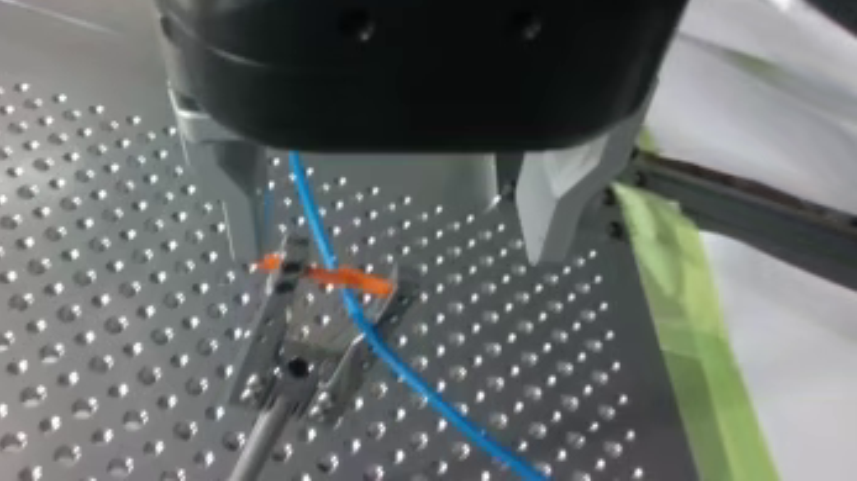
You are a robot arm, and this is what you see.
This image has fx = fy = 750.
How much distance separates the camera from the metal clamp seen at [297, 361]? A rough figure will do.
197 mm
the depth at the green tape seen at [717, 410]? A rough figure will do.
400 mm
